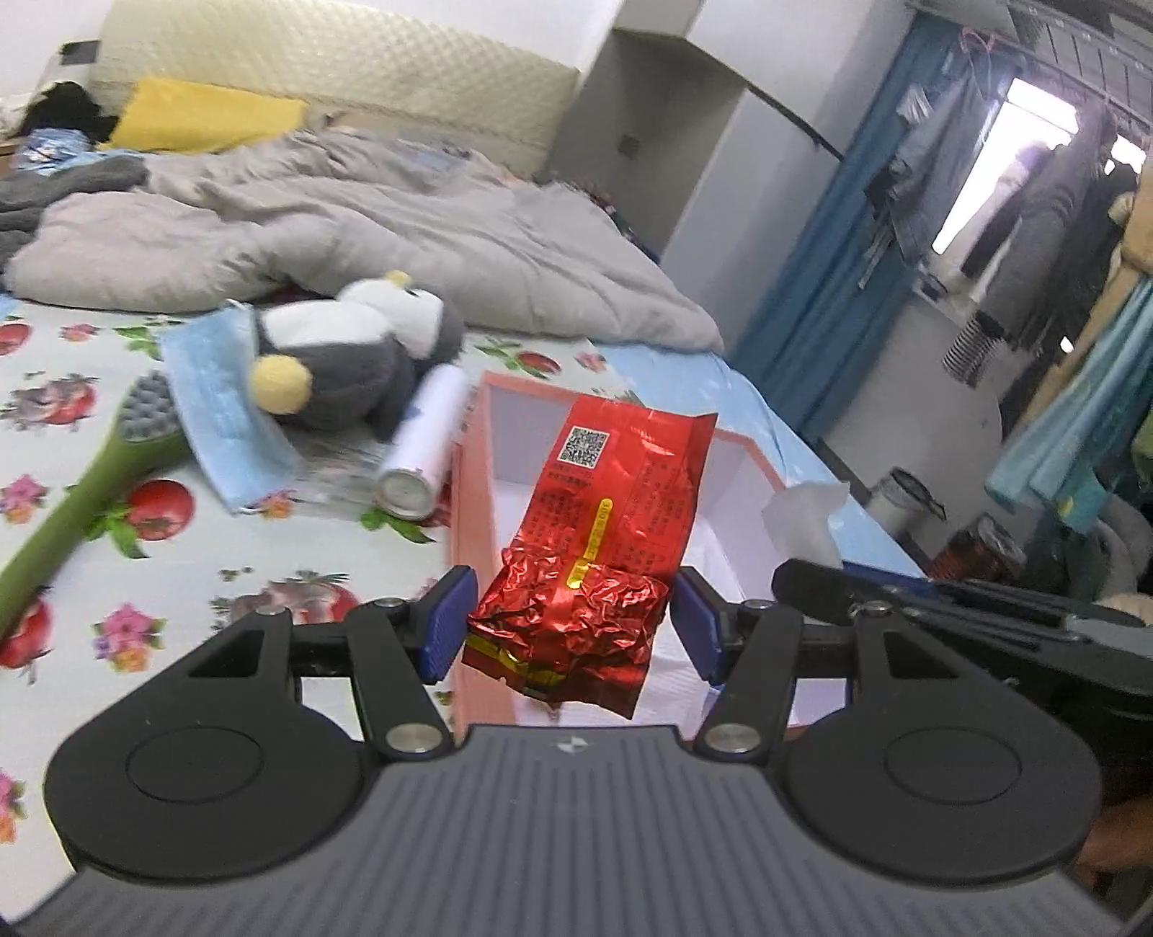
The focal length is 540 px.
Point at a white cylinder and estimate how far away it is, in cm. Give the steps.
Location: (426, 445)
Opposite edges: (396, 431), (451, 449)
Size in pixels = sqrt((451 - 396)**2 + (449 - 431)**2) = 58 px
Actual size ~ 5.4 cm
Distance = focal length * actual size / size in pixels = 540 * 5.4 / 58 = 50.3 cm
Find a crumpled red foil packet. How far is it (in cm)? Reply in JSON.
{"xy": [612, 518], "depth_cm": 15.4}
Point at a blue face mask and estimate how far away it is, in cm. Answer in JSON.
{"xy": [217, 405], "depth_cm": 40.1}
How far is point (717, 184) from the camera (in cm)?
187.3
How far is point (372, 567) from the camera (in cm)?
40.8
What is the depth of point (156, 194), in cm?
62.7
